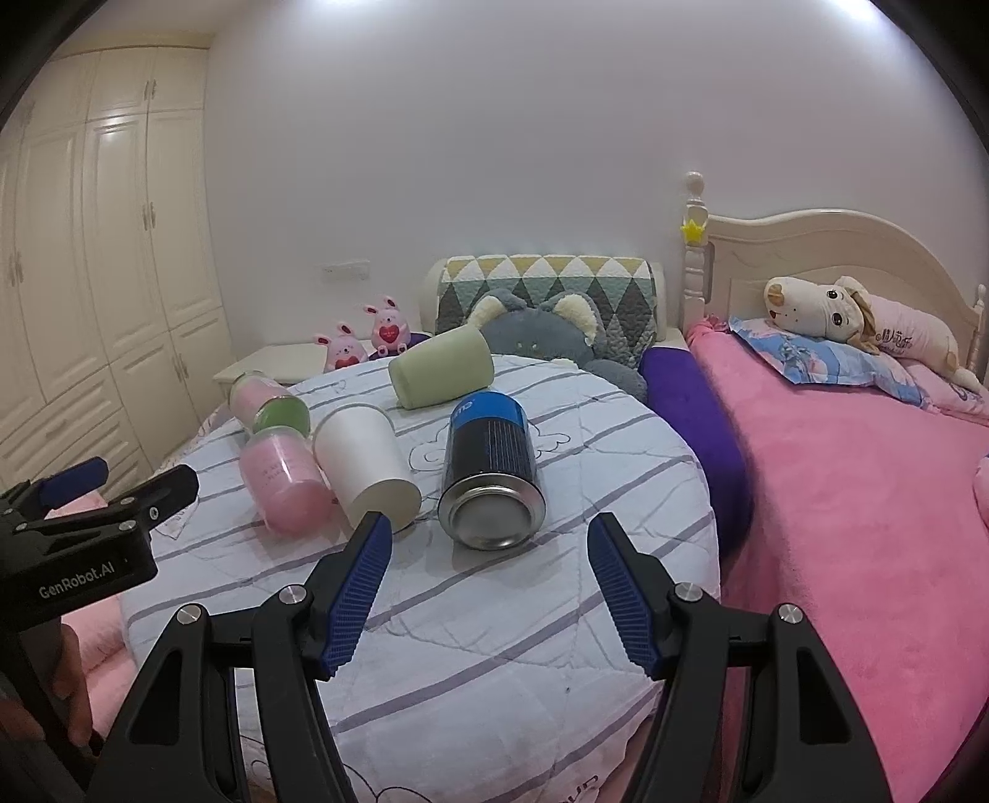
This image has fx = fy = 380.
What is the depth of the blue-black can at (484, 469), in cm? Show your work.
Physical size ~ 5.8 cm
Endpoints: (444, 464), (538, 478)
Apparent size = sqrt((538 - 444)**2 + (478 - 464)**2) = 95 px
Depth = focal length * physical size / apparent size = 380 * 5.8 / 95 = 23.2 cm
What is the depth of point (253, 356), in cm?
157.7
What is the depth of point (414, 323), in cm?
126.2
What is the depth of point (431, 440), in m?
0.350
